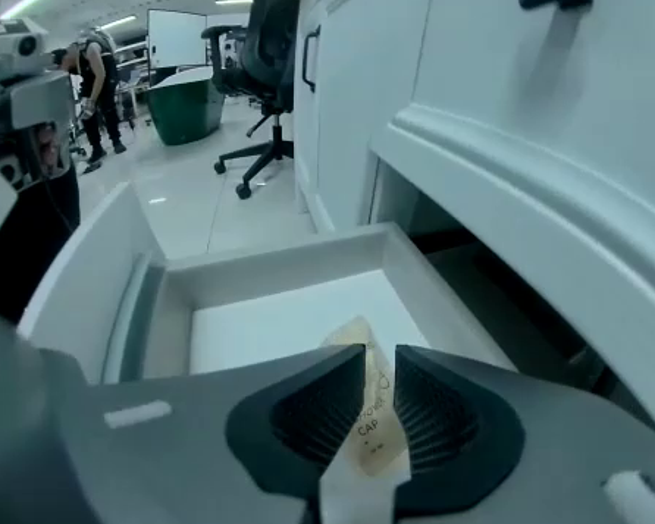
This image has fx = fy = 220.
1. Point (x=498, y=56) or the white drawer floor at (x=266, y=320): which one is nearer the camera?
Point (x=498, y=56).
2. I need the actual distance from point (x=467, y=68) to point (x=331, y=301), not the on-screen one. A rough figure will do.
8 inches.
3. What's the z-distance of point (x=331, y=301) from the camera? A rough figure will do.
9 inches.
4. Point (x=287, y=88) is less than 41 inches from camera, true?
Yes.
